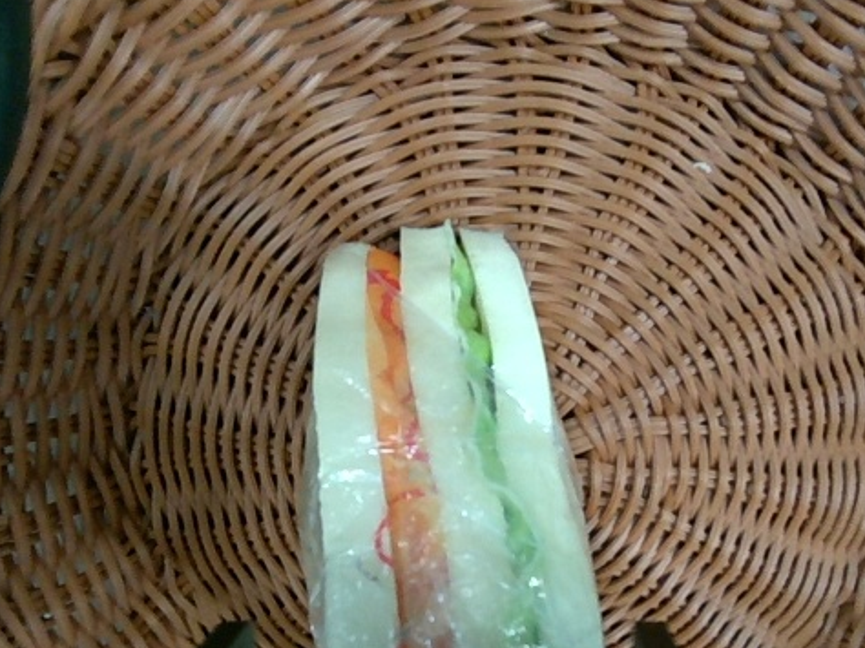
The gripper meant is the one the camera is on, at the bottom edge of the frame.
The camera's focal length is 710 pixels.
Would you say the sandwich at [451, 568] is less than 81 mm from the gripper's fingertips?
yes
